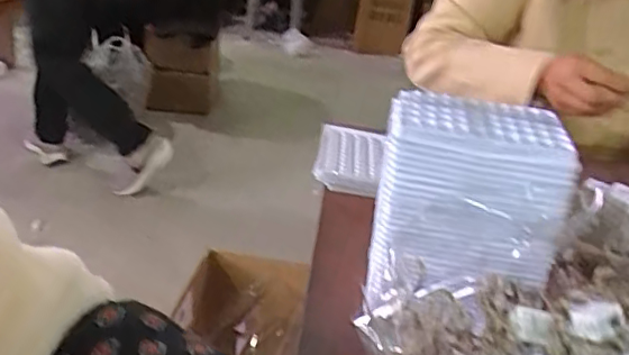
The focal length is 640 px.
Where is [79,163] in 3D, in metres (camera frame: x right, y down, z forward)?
(-0.790, -0.047, 2.142)

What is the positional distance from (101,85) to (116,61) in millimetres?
496

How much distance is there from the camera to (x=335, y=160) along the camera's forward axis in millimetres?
692

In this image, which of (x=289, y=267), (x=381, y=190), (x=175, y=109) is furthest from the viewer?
(x=175, y=109)

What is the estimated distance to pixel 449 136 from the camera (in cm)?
43.7

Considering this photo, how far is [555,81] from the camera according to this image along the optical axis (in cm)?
79.7

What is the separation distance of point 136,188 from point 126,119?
218 millimetres

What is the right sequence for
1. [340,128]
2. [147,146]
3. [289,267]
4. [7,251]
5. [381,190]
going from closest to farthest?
[7,251] → [381,190] → [340,128] → [289,267] → [147,146]

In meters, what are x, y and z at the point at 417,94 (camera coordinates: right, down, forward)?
(0.080, -0.064, 0.497)

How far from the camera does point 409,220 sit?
46.4 centimetres

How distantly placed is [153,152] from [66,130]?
15.98 inches

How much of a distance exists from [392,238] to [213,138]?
201.8cm

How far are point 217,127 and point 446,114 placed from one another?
7.293 ft

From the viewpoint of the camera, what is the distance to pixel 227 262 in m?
1.33

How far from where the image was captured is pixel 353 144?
723mm

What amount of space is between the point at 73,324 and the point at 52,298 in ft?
0.07

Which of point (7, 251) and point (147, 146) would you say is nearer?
point (7, 251)

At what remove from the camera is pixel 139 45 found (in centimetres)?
242.1

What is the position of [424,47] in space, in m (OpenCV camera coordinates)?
(0.173, -0.204, 1.006)

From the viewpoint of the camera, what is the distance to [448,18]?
38.74 inches

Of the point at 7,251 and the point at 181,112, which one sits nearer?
the point at 7,251

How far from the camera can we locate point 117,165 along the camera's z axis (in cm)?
201.7

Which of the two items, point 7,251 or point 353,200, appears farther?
point 353,200
